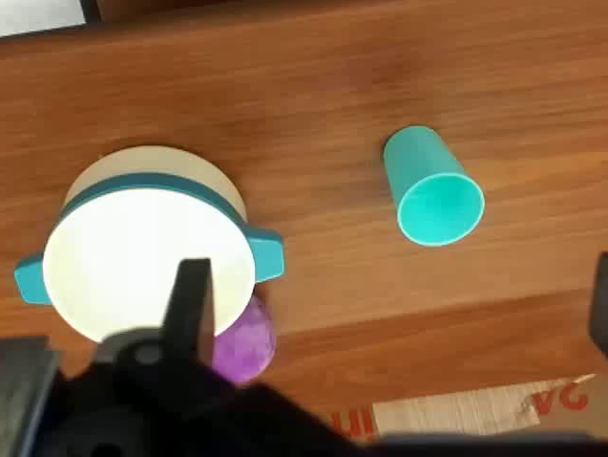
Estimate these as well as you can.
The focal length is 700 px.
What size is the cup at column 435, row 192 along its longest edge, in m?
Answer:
0.08 m
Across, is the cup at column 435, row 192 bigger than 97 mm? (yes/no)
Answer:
no
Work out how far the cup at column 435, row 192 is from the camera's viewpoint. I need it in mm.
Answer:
411 mm
